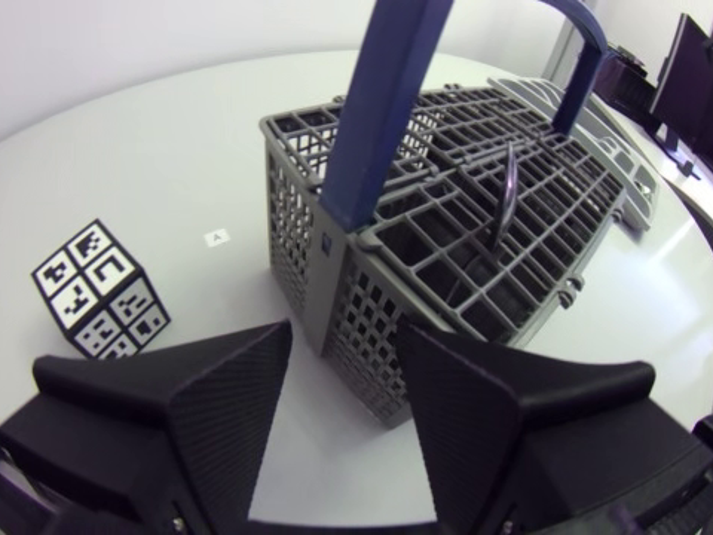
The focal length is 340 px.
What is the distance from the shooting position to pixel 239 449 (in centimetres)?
7.0

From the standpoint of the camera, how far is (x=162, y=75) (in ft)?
1.370

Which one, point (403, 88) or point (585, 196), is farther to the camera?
point (585, 196)

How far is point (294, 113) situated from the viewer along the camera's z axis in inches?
5.90

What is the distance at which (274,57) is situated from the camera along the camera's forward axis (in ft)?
1.636

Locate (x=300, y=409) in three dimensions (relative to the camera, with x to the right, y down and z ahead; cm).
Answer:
(-3.2, 8.4, 18.5)

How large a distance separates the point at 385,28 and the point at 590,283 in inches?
13.49

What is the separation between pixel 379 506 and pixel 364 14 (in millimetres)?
760

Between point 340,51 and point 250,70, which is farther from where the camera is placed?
point 340,51

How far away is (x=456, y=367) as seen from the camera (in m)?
0.067

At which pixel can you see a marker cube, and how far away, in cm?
(106,290), 13.9 cm

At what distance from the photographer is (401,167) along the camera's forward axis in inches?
5.77

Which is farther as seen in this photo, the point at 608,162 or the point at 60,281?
the point at 608,162

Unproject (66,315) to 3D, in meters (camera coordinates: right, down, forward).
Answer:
(-0.148, 0.028, 0.124)

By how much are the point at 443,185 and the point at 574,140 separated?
0.492ft

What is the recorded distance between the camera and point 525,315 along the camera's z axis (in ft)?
0.372

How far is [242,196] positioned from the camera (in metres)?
0.279
